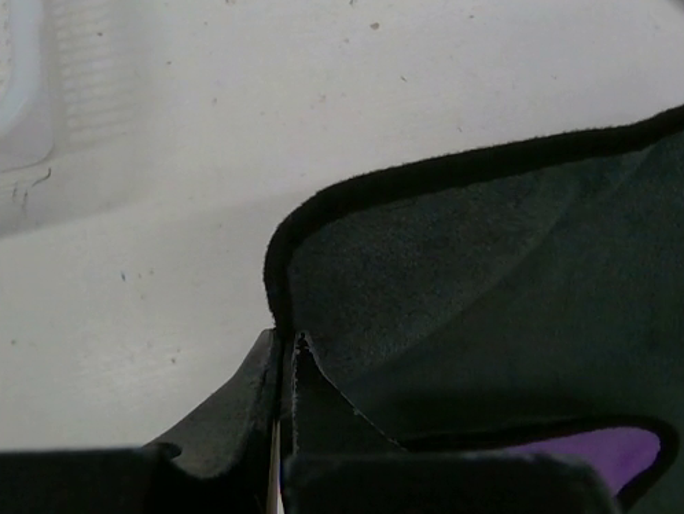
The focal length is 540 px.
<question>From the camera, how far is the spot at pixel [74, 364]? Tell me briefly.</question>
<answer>Roughly 323 mm from the viewpoint.</answer>
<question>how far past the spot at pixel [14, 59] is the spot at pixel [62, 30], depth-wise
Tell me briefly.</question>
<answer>Roughly 106 mm farther from the camera.</answer>
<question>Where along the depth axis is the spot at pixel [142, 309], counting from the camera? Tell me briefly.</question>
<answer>Roughly 333 mm.</answer>
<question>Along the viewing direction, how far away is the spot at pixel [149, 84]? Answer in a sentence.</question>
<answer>The depth is 369 mm.</answer>
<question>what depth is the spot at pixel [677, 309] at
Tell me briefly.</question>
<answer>About 249 mm.</answer>
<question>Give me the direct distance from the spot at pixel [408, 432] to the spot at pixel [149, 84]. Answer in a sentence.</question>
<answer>They're about 288 mm apart.</answer>
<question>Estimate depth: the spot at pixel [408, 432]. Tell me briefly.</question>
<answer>Around 254 mm.</answer>
